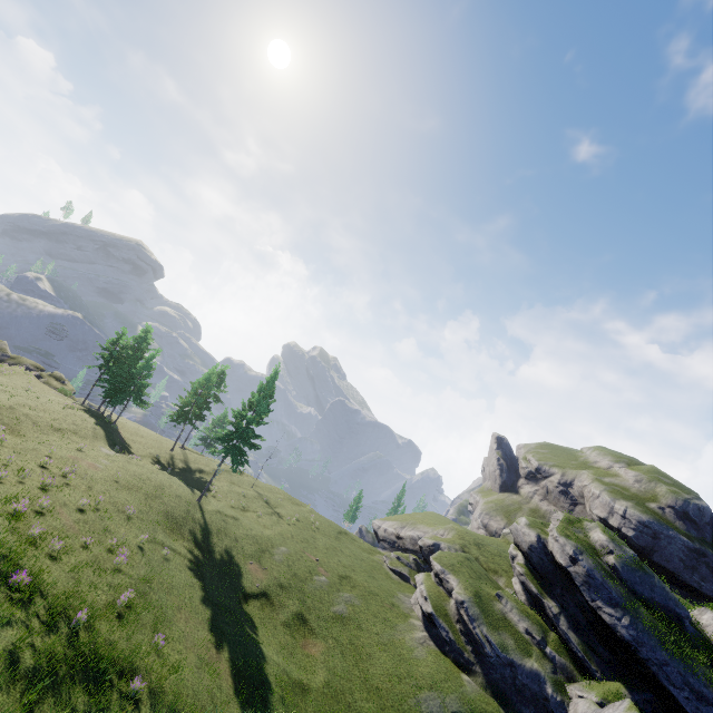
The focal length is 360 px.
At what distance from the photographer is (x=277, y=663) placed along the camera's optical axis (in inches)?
891

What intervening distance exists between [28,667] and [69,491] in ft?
49.1

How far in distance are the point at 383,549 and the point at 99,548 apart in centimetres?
4344

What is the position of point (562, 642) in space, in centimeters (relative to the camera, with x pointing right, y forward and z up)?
(1743, 3023, -2423)

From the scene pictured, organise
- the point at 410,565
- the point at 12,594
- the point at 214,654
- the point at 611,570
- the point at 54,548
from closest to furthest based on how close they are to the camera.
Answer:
1. the point at 12,594
2. the point at 54,548
3. the point at 214,654
4. the point at 611,570
5. the point at 410,565

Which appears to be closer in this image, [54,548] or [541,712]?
[54,548]

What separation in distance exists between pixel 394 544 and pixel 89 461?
41271 millimetres

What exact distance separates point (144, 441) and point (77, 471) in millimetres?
22294

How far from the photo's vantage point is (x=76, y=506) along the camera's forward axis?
895 inches

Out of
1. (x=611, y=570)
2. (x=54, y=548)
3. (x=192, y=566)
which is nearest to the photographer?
(x=54, y=548)

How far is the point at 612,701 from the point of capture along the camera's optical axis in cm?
2502

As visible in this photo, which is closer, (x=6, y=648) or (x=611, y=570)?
(x=6, y=648)

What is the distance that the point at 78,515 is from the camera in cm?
2206

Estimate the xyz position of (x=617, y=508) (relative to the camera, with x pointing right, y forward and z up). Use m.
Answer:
(36.37, 49.62, -21.17)

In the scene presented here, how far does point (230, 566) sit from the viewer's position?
28859mm

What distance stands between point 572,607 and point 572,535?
229 inches

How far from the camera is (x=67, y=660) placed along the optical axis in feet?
42.2

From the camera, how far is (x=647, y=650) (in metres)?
25.5

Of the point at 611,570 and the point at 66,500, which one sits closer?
the point at 66,500

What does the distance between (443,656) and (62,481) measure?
1271 inches

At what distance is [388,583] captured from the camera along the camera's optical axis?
129ft

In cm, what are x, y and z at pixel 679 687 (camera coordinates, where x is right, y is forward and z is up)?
(2170, 2398, -2230)

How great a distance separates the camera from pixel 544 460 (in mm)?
67000
